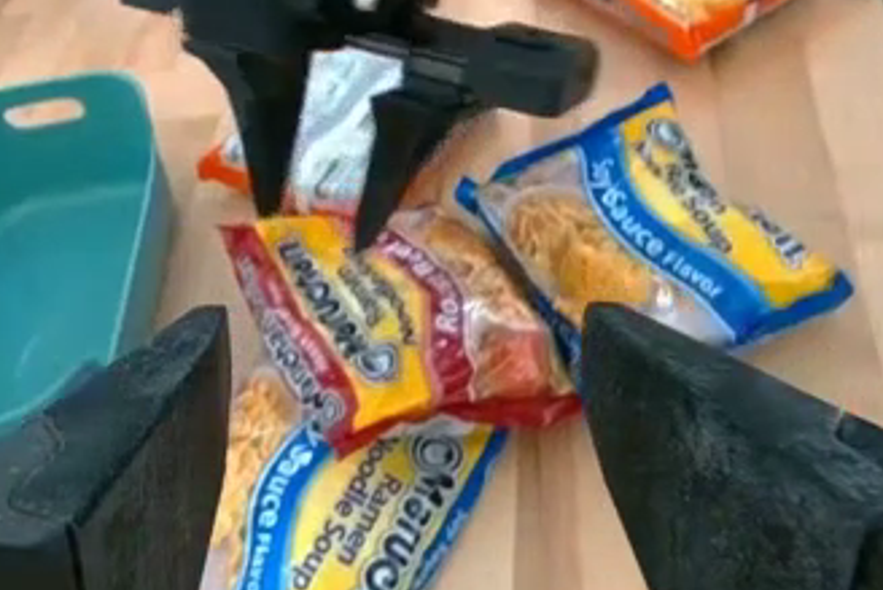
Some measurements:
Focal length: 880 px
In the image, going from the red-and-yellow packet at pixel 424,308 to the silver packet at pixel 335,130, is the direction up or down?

up

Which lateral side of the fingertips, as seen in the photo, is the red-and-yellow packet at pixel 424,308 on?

right

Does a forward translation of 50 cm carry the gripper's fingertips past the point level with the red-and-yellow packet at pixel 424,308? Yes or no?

yes

